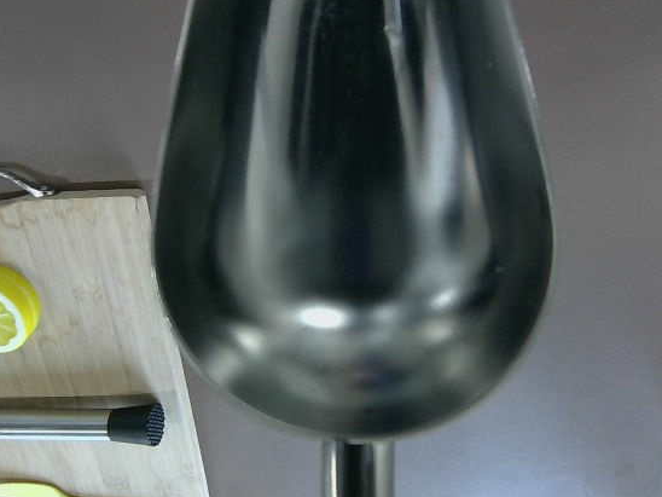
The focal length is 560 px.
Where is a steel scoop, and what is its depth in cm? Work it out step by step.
Position in the image: (355, 225)
Edge pixels: (155, 266), (551, 266)
Size in pixels = 551 - 155 = 396 px
Physical size ≈ 10.7 cm
Depth = focal length × physical size / size in pixels = 560 × 10.7 / 396 = 15.1 cm
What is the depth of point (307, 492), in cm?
48.8
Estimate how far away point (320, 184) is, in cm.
14.8
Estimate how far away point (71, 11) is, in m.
0.333
